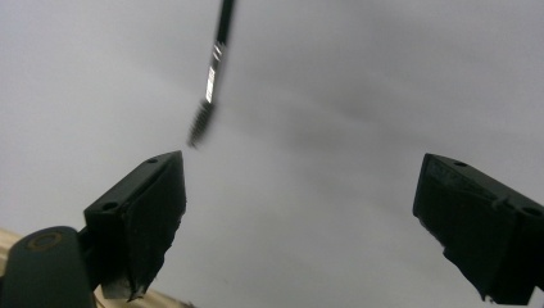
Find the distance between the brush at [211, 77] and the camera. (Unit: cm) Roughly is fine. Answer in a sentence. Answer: The camera sees the brush at [211, 77] at a depth of 15 cm.
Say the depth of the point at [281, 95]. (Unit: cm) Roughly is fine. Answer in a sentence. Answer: The camera sees the point at [281, 95] at a depth of 15 cm.
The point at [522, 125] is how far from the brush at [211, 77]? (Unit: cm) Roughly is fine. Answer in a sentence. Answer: A straight line from the brush at [211, 77] to the point at [522, 125] would be 16 cm long.
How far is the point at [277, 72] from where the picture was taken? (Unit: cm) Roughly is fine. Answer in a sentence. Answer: In camera coordinates, the point at [277, 72] has a depth of 15 cm.
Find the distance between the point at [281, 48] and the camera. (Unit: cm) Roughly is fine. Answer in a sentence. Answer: The camera sees the point at [281, 48] at a depth of 14 cm.
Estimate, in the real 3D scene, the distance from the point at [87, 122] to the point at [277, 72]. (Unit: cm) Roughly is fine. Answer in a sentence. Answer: The Euclidean distance from the point at [87, 122] to the point at [277, 72] measures 12 cm.
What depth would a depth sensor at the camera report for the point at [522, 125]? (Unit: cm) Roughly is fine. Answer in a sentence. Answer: The range from the camera to the point at [522, 125] is 14 cm.
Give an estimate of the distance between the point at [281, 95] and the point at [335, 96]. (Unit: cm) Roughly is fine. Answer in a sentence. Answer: The distance of the point at [281, 95] from the point at [335, 96] is about 3 cm.
